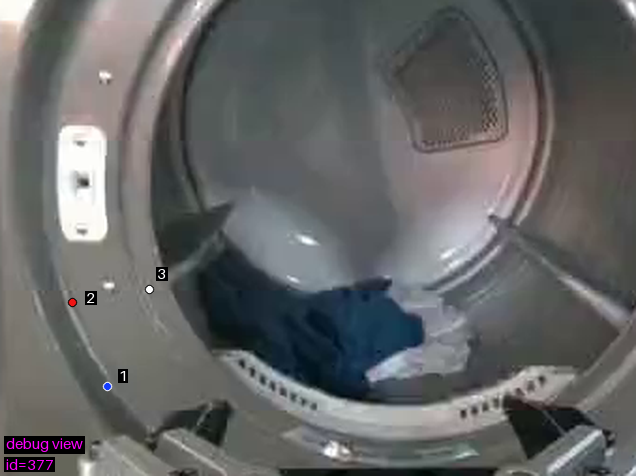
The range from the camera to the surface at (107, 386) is 7 centimeters.
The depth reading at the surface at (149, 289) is 6 centimeters.
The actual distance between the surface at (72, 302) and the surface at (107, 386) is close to 1 centimeter.
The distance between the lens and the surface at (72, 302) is 6 centimeters.
